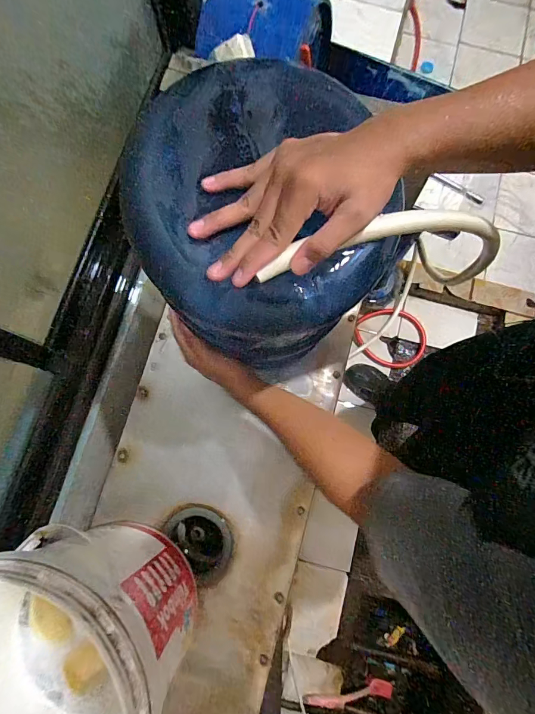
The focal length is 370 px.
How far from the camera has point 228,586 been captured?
24.07 inches

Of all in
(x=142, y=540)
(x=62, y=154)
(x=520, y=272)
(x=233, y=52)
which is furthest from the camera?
(x=520, y=272)

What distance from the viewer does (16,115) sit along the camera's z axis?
2.520ft

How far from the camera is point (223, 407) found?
0.715m

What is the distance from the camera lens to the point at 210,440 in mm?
690

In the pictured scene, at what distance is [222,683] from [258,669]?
62 mm

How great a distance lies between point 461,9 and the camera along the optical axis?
5.729 feet

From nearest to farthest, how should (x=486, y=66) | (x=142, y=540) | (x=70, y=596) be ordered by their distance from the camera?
1. (x=70, y=596)
2. (x=142, y=540)
3. (x=486, y=66)

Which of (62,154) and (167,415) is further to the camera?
(62,154)

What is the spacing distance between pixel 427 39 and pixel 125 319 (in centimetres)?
198.8

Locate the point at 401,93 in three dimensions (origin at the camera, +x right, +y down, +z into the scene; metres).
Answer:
(0.292, -0.565, 0.818)

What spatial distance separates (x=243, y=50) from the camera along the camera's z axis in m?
0.654

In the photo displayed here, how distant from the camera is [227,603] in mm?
604

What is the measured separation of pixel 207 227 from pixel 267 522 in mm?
529

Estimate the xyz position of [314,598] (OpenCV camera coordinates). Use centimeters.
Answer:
(16.4, 83.0, 121.4)

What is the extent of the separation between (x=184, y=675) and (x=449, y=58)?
2441 millimetres

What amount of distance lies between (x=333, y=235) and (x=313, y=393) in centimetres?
44.0

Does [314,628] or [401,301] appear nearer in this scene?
[314,628]

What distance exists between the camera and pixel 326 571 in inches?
49.12

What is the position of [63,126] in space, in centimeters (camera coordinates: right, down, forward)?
(-42.0, -47.3, 80.4)

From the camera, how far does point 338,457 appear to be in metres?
0.459

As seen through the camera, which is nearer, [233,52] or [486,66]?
[233,52]

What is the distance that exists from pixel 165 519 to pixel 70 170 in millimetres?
786
